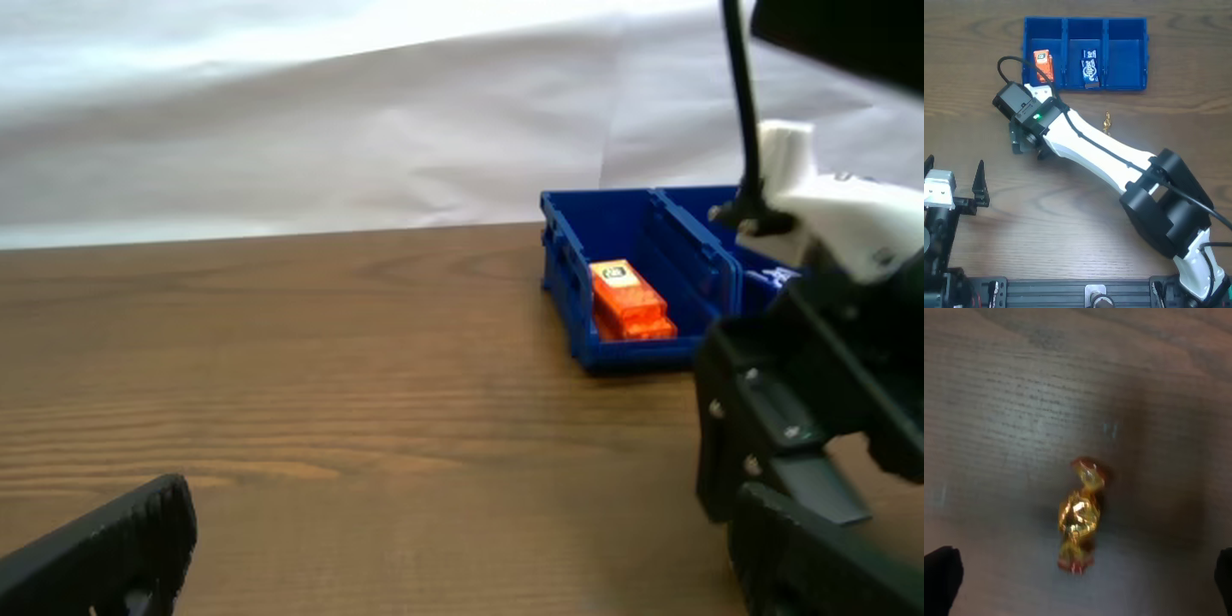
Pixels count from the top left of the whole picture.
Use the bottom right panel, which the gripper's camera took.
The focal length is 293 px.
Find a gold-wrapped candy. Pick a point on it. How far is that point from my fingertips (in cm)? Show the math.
Where the fingertips would meet: at (1093, 548), depth ~ 9.9 cm
Gold-wrapped candy: at (1079, 514), depth ~ 14.3 cm
Ahead = object depth - fingertip depth = 14.3 - 9.9 = 4.4 cm
Right of the fingertips ~ -0.7 cm
Down from the fingertips ~ -0.3 cm
Distance = sqrt(ahead**2 + right**2 + down**2) = sqrt(4.4**2 + (-0.7)**2 + (-0.3)**2) = 4.5 cm
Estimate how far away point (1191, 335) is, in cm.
14.5
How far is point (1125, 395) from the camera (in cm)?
14.9
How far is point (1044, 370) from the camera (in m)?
0.149
